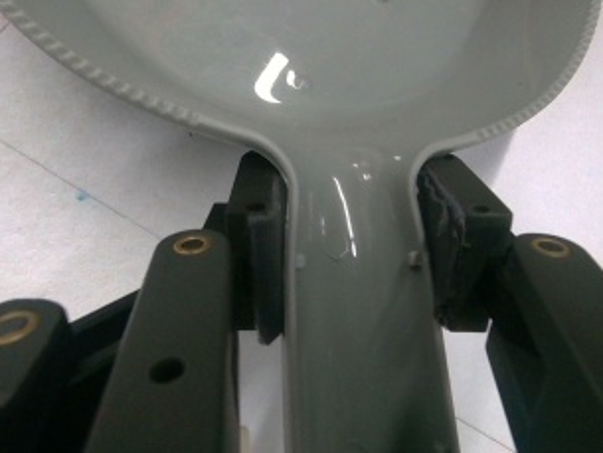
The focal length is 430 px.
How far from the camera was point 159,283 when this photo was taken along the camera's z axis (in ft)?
0.216

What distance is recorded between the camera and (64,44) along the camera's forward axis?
0.079 m

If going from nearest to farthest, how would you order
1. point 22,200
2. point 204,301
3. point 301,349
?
point 204,301 < point 301,349 < point 22,200

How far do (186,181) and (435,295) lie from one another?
0.073 meters

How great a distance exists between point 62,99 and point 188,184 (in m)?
0.040

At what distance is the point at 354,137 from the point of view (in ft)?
0.351

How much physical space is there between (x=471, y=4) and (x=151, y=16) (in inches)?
3.95

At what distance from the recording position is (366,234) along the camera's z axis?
9.2 cm

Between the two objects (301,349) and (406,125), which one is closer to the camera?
(301,349)

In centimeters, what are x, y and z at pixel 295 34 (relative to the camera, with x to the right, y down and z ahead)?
(-0.2, -5.4, 12.1)

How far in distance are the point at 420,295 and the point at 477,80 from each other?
0.070 meters

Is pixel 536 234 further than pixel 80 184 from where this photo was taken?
No

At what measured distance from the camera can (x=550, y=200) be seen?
145 mm

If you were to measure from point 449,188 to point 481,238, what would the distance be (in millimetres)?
13

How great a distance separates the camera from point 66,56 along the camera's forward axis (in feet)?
0.258

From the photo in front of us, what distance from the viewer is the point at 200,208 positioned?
11.9cm

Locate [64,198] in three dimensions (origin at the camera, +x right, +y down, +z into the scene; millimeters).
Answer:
(-61, -7, 112)

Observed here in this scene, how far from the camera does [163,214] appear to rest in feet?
0.384

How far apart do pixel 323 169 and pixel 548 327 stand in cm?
5.6

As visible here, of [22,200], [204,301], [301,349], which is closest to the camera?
[204,301]

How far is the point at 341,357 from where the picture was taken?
0.270ft

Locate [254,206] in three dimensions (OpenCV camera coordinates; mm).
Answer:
(-9, -4, 79)

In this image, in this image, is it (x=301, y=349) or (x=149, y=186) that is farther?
(x=149, y=186)
